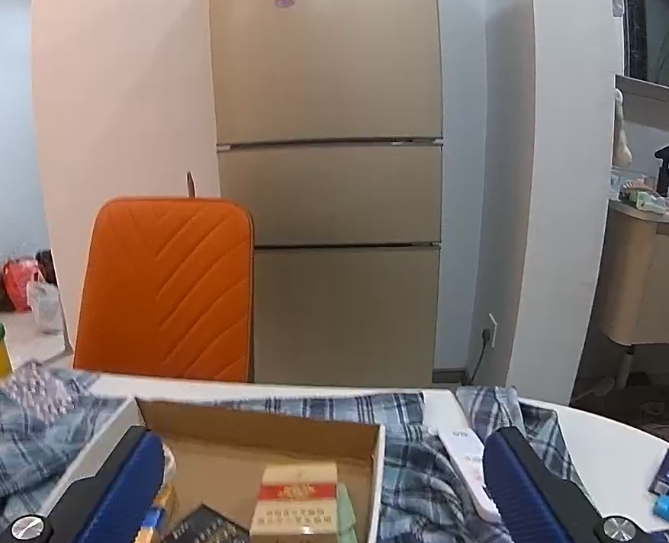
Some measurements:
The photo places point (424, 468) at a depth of 14.5 in.
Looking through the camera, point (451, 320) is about 68.3 in away.
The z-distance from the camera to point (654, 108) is 54.2 in.
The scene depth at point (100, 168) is 62.0 in.
